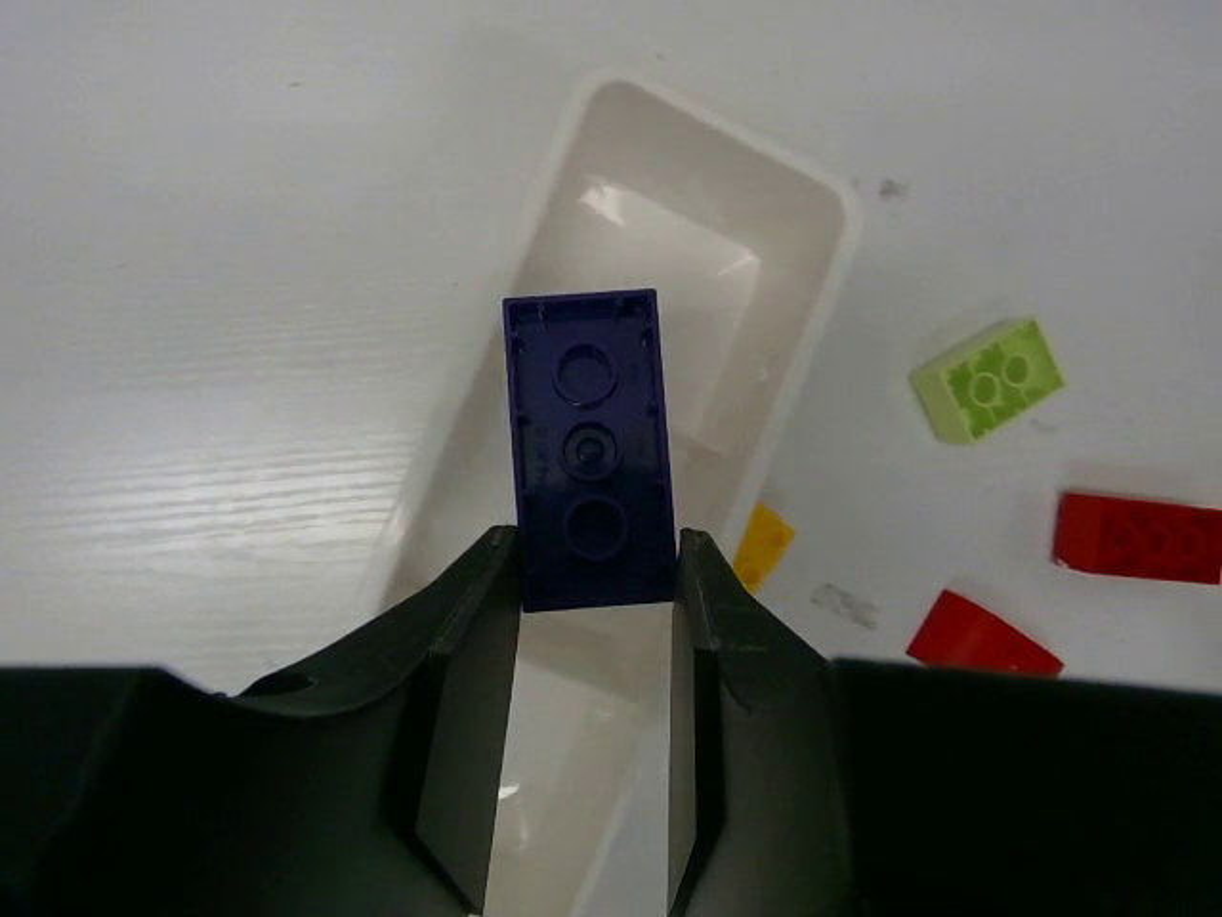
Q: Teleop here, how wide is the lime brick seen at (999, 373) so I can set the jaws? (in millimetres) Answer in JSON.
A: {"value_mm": 34}
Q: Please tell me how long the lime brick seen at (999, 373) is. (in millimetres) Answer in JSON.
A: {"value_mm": 51}
